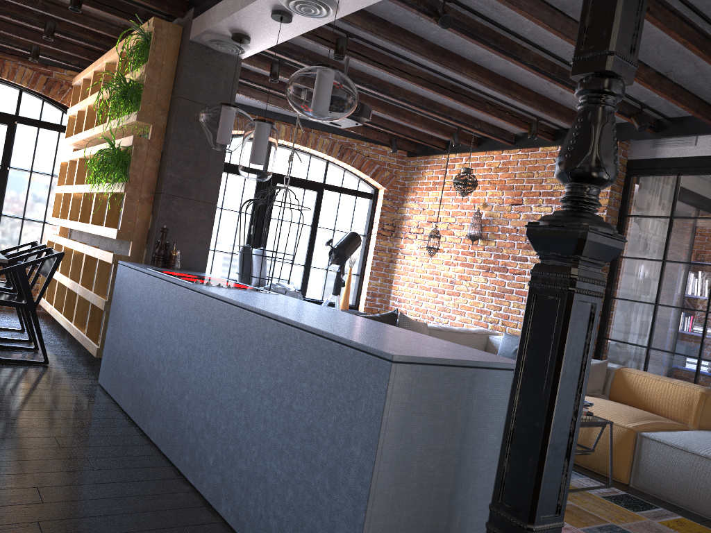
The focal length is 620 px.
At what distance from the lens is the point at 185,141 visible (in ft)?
14.1

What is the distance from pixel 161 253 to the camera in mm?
4101

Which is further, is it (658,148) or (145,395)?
(658,148)

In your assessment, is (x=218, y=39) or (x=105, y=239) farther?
(x=105, y=239)

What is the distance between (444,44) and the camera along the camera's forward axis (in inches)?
172

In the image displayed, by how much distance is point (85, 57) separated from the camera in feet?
19.4

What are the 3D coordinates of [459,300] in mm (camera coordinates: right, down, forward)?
(1149, 329, 6818)

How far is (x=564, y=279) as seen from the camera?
162 centimetres

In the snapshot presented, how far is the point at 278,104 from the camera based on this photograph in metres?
6.55

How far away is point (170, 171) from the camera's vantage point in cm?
425

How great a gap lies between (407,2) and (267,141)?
1.15m

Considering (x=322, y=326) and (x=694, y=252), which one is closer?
(x=322, y=326)

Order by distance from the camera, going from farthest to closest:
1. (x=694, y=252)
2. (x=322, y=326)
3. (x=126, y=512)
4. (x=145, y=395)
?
(x=694, y=252)
(x=145, y=395)
(x=126, y=512)
(x=322, y=326)

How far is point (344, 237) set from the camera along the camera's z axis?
6.94 m

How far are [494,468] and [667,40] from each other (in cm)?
301

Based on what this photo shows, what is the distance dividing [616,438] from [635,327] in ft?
5.64

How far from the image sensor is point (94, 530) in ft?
7.06

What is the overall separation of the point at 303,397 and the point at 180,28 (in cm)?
329

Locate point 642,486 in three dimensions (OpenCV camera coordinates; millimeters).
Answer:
(1771, 1331, 3799)

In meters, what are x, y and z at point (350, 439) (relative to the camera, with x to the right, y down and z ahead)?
(-0.01, 0.50, 1.81)

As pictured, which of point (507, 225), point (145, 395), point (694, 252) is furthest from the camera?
point (507, 225)

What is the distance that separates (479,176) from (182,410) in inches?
190

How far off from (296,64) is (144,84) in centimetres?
155
